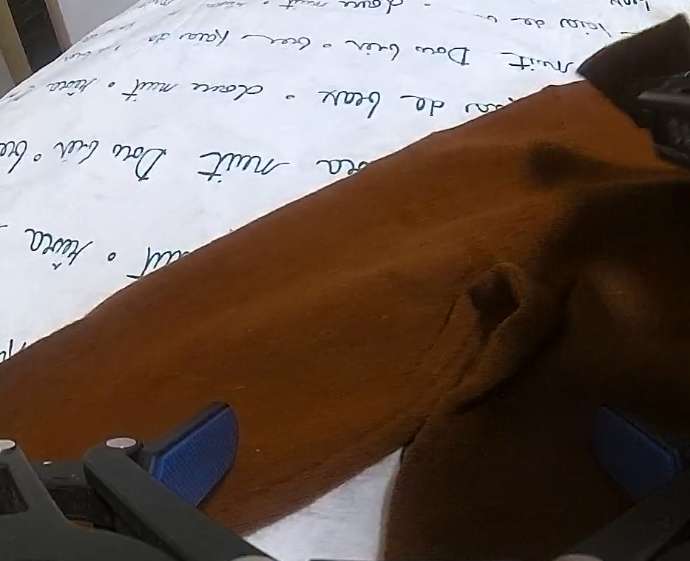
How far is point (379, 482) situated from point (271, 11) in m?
0.363

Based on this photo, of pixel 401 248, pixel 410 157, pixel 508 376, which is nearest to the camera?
pixel 508 376

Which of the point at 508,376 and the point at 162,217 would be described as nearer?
the point at 508,376

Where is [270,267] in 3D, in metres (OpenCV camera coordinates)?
(-0.028, -0.005, 0.208)

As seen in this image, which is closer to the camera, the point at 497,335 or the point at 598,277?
the point at 497,335

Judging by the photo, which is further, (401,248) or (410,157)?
(410,157)

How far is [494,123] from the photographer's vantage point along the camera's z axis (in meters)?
0.261

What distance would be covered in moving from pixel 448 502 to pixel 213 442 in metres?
0.062

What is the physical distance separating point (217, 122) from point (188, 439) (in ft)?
0.715

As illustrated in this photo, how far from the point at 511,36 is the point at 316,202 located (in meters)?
0.213

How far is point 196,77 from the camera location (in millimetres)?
329

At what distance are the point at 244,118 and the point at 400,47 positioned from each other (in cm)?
11.9

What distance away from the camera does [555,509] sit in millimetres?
129

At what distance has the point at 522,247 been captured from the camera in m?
0.190

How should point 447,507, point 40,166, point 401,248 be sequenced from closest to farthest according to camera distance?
point 447,507 → point 401,248 → point 40,166

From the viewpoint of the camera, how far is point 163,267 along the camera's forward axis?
0.211 meters

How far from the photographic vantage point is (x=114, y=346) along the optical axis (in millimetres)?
187

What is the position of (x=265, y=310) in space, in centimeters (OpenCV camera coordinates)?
(-2.8, 1.0, 19.1)

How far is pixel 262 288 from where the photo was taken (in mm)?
201

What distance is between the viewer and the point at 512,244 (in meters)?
0.190

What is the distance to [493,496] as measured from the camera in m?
0.134

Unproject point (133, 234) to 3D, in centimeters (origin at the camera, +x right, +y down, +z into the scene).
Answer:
(-9.8, -2.0, 24.1)

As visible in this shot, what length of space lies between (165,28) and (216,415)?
1.181ft
